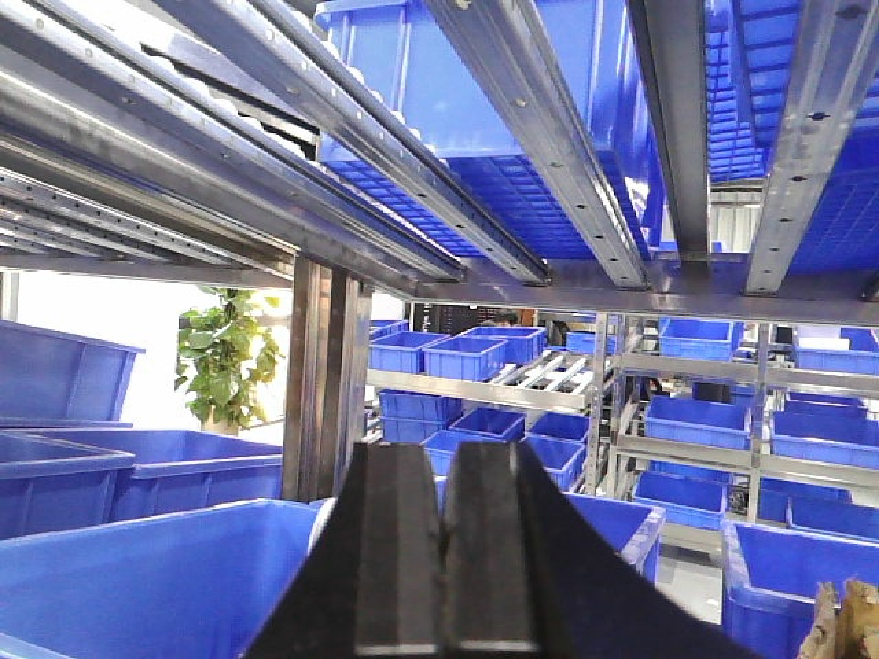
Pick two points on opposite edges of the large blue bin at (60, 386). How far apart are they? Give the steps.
Actual size ≈ 16.4 cm
Opposite edges: (54, 420), (71, 334)
Apparent size = √((71 − 54)² + (420 − 334)²) = 88 px
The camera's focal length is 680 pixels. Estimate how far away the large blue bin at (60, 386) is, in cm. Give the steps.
Distance = focal length × actual size ÷ apparent size = 680 × 16.4 ÷ 88 = 126.7 cm
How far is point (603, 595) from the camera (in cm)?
7.5
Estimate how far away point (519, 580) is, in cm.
8.4
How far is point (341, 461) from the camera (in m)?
1.012
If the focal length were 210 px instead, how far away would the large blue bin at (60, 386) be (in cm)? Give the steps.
Distance = focal length × actual size ÷ apparent size = 210 × 16.4 ÷ 88 = 39.1 cm
